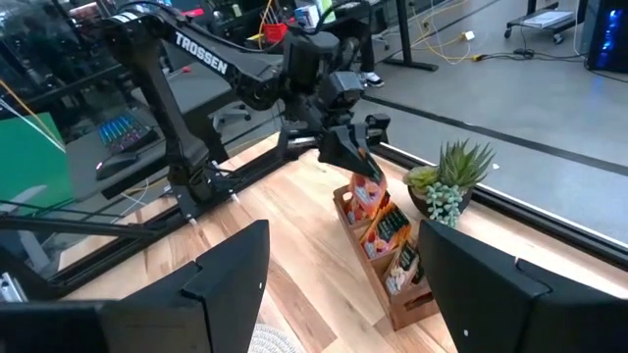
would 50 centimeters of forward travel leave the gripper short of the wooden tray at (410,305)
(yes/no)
no
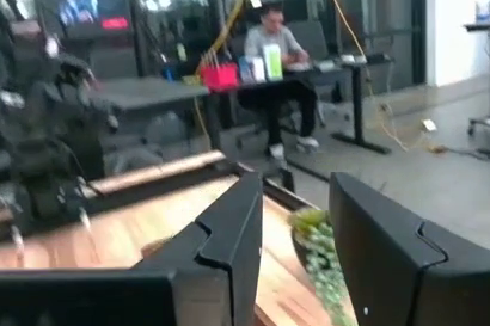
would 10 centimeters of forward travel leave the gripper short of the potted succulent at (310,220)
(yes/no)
yes
